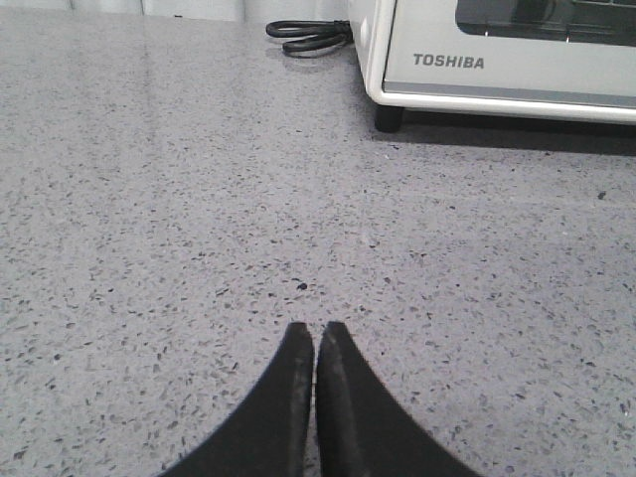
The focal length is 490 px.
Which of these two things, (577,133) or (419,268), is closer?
(419,268)

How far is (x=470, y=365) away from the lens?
176mm

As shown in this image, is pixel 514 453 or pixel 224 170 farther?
pixel 224 170

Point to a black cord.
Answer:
(310, 36)

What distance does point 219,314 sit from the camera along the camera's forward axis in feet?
0.623

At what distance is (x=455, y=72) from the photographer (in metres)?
0.301

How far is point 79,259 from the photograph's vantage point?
21.2 centimetres

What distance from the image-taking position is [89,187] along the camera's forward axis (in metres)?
0.259

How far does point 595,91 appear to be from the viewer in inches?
11.99

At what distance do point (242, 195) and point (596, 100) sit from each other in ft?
0.733

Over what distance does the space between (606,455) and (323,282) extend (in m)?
0.113

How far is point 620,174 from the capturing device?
0.302 m

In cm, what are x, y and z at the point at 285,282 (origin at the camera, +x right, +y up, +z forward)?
(-1.4, -2.7, 20.7)

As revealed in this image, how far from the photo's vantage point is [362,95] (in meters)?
0.395

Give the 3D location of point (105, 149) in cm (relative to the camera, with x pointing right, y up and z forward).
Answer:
(-12.7, 4.1, 29.4)

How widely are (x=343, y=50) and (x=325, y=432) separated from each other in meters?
0.453

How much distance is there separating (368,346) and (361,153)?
15.6 centimetres

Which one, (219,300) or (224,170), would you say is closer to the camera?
(219,300)
